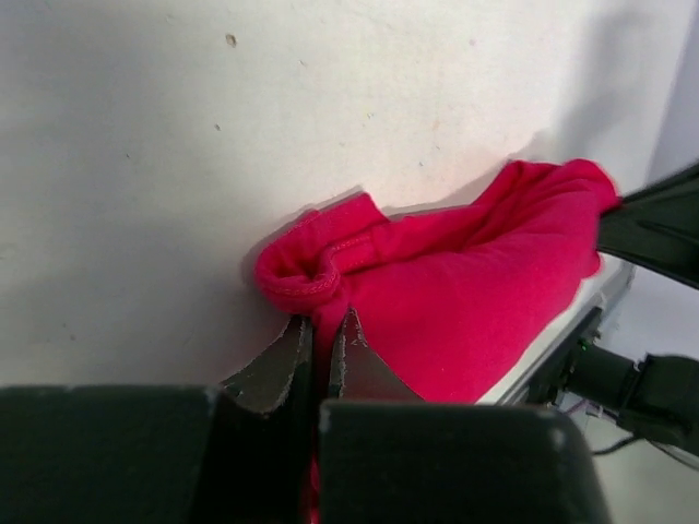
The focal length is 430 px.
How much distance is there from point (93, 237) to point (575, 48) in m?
0.307

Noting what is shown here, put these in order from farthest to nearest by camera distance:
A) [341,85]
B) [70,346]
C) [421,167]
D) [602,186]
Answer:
1. [602,186]
2. [421,167]
3. [341,85]
4. [70,346]

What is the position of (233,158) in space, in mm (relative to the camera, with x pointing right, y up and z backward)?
(-33, 32, -128)

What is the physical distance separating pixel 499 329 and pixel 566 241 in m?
0.068

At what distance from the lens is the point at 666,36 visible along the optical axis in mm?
426

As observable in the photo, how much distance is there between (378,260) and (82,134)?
0.115 metres

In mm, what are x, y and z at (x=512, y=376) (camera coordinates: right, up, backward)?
(154, -101, -389)

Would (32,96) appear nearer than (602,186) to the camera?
Yes

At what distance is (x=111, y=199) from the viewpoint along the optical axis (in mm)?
108

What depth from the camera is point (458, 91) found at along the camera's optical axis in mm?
199

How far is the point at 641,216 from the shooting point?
9.88 inches

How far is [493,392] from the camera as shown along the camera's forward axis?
36.5cm

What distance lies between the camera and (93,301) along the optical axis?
113 millimetres

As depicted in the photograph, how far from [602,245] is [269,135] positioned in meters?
0.226

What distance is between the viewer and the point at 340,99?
151 millimetres

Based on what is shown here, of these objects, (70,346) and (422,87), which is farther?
(422,87)

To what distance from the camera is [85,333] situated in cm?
11.4

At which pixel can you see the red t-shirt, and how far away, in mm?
(437, 295), 177 mm
